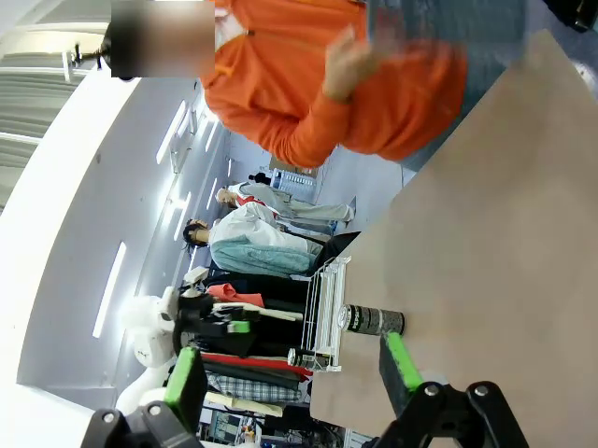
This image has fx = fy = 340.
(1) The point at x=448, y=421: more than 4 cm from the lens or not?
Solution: yes
